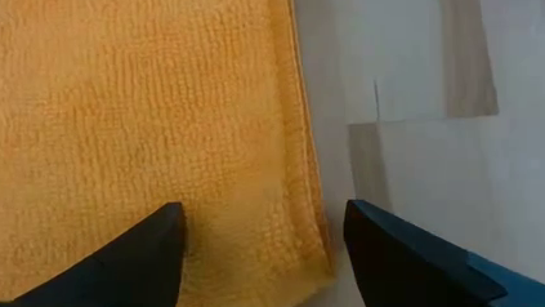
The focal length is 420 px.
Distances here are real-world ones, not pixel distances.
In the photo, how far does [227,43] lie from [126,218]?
2.25 inches

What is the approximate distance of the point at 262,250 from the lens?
111mm

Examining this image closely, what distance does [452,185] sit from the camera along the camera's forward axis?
0.408 ft

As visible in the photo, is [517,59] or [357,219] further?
[517,59]

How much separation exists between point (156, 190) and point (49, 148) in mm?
32

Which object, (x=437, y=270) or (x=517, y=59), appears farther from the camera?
(x=517, y=59)

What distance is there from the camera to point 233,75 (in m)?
0.119

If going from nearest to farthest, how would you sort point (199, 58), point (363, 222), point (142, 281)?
point (142, 281)
point (363, 222)
point (199, 58)

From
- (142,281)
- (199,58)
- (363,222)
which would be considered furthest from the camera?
(199,58)

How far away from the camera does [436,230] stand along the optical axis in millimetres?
122

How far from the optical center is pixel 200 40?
0.391 feet

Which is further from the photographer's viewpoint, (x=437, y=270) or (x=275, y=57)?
(x=275, y=57)

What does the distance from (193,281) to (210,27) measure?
72mm

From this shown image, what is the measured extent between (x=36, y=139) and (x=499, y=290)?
0.111 m

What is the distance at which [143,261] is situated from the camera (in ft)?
0.232

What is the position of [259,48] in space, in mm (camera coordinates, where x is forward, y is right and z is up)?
(122, -4, 31)

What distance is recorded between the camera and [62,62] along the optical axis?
11.4 cm

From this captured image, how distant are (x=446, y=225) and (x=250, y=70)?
70 mm

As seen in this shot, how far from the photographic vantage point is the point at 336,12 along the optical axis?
0.422 ft

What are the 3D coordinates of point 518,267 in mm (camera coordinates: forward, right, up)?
(123, 67, -31)

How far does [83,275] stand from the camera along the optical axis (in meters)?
0.064

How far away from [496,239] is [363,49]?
0.065 m

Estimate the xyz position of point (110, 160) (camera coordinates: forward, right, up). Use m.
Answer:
(0.111, -0.045, -0.002)
